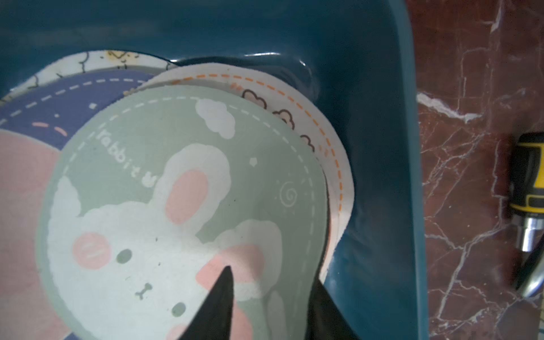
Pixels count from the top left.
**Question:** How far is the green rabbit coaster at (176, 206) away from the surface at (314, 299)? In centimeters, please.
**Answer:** Approximately 9.0 centimeters.

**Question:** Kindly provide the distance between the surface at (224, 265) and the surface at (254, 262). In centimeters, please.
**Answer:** Approximately 2.3 centimeters.

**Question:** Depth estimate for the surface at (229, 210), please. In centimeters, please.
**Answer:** Approximately 12.3 centimeters.

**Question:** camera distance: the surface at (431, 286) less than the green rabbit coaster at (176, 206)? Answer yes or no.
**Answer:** No.

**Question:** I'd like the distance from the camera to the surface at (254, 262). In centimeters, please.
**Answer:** Approximately 11.4 centimeters.

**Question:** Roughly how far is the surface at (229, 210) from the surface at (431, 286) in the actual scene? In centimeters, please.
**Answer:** Approximately 23.7 centimeters.

